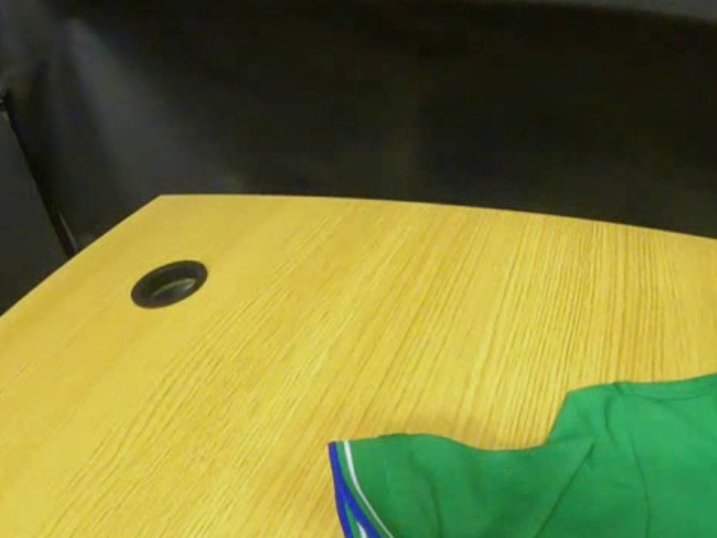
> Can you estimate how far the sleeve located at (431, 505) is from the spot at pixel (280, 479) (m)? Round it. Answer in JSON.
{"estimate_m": 0.08}
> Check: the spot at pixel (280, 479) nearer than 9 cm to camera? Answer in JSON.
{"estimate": false}
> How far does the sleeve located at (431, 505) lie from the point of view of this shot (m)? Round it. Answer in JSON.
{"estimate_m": 0.15}
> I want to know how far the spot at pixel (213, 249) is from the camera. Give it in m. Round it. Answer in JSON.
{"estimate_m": 0.39}
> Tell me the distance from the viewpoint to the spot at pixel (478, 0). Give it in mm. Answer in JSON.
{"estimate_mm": 279}
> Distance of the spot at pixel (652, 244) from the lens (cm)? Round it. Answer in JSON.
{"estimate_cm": 31}
